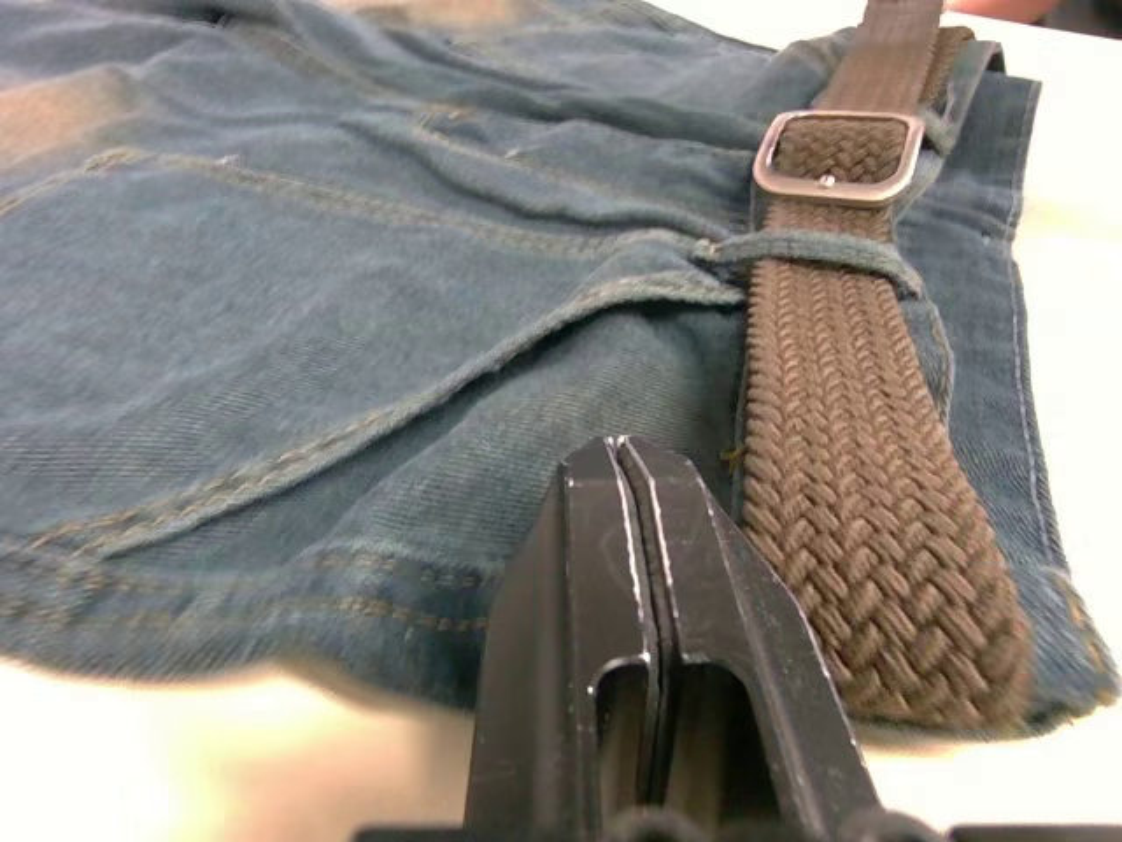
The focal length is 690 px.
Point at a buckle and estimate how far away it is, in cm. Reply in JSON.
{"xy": [828, 192], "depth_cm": 16.0}
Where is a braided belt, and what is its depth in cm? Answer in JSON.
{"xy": [863, 509], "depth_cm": 9.1}
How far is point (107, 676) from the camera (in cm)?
9.1
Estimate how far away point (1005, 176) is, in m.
0.206
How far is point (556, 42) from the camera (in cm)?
33.2
